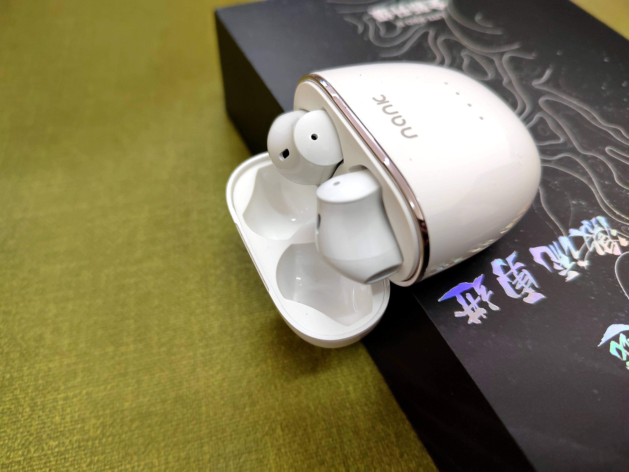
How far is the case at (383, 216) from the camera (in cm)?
9.7
